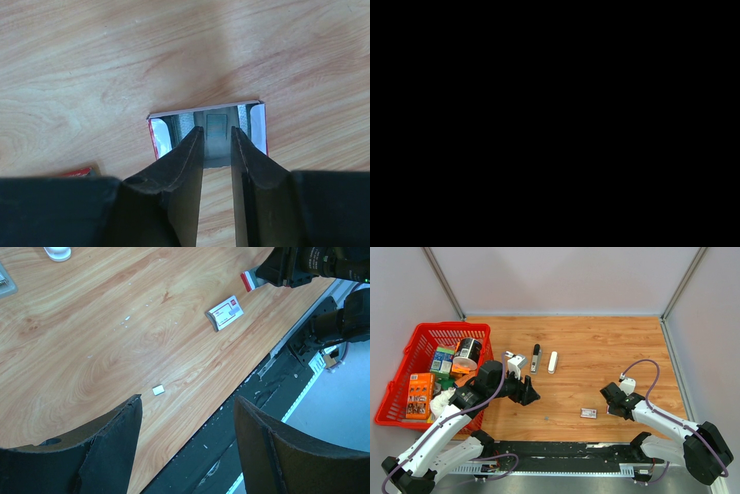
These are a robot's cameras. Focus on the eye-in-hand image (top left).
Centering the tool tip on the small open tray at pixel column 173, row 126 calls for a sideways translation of 0.020 meters left.
